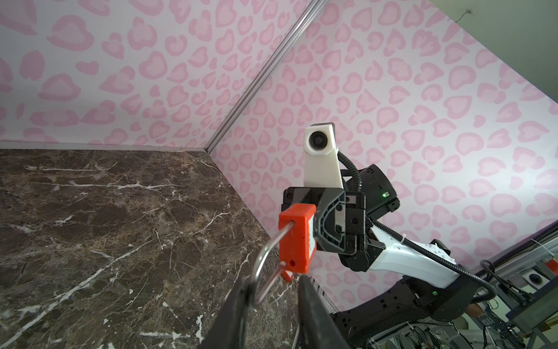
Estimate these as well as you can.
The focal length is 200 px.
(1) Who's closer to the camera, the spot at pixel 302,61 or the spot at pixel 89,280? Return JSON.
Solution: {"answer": "spot at pixel 89,280"}
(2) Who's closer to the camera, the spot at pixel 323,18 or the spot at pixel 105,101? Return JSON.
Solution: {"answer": "spot at pixel 105,101"}
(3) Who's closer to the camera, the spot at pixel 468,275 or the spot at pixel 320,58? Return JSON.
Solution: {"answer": "spot at pixel 468,275"}
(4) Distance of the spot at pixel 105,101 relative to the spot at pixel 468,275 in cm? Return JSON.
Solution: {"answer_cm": 84.6}
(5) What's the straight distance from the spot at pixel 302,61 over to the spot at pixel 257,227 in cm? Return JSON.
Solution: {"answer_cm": 65.5}
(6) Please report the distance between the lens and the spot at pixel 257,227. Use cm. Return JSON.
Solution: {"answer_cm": 80.3}
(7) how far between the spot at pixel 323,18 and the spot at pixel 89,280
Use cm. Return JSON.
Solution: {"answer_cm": 97.7}
